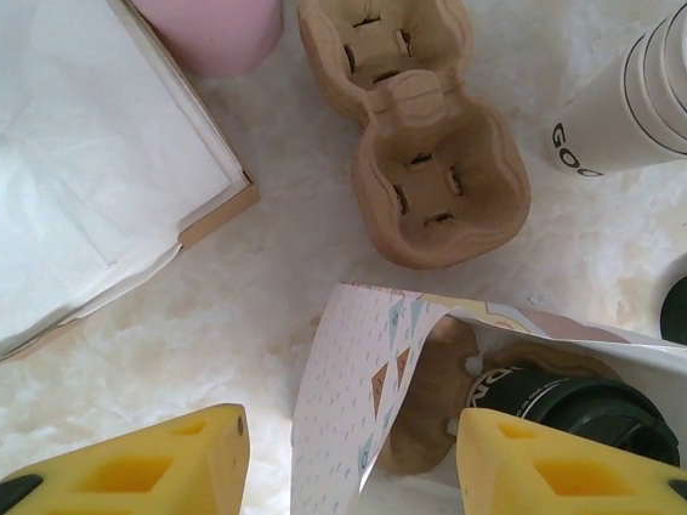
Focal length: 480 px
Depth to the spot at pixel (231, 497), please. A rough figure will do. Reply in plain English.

9 cm, roughly.

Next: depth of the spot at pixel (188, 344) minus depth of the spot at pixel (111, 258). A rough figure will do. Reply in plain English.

The spot at pixel (188, 344) is 5 cm farther back.

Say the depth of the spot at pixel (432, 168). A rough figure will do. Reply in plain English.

Somewhere near 34 cm.

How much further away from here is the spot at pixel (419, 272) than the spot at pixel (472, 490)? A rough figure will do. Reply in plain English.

The spot at pixel (419, 272) sits 29 cm further back.

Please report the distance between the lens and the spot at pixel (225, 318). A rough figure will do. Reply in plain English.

The depth is 35 cm.

